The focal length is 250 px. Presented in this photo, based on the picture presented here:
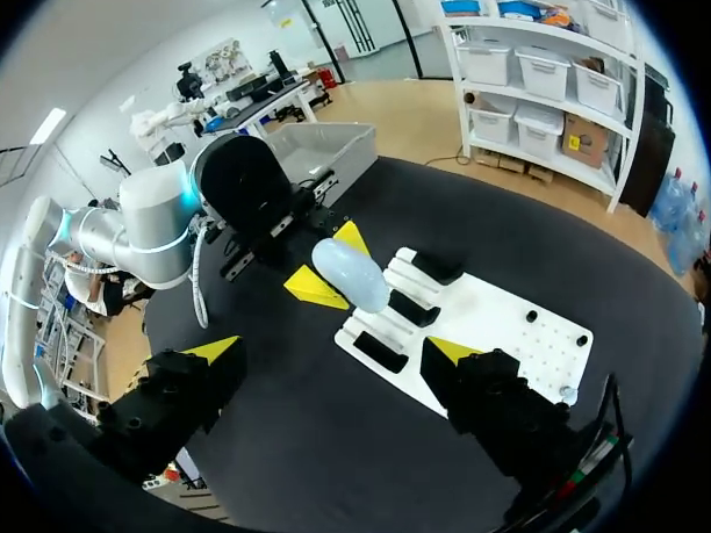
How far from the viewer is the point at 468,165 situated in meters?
1.462

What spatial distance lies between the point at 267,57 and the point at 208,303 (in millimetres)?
5114

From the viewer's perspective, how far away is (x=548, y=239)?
10.53 inches

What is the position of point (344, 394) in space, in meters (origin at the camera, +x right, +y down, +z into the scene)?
(-0.011, 0.148, 0.258)

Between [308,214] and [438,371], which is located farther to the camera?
[308,214]

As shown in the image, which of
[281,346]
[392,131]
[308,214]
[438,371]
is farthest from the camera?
[392,131]

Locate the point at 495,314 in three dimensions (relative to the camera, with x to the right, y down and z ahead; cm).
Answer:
(16.0, 5.6, 24.6)

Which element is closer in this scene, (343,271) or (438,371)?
(438,371)

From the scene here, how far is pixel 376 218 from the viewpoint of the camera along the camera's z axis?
39.3cm

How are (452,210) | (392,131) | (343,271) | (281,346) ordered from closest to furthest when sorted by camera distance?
(343,271) → (281,346) → (452,210) → (392,131)

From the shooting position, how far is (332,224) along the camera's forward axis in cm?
18.2

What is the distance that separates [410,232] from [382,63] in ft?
12.903

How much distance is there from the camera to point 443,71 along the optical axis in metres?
2.392

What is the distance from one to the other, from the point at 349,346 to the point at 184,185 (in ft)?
0.945

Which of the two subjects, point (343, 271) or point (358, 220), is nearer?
point (343, 271)

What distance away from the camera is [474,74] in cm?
93.9

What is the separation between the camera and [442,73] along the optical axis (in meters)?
2.428

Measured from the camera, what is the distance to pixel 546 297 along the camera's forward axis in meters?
0.233

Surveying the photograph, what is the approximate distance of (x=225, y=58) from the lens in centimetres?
255.1

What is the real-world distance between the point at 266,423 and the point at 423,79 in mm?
3856

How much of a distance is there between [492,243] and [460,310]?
0.366 feet

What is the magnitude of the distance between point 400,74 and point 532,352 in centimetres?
399.4

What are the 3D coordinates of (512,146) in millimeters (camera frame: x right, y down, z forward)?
(1017, -739, 1190)
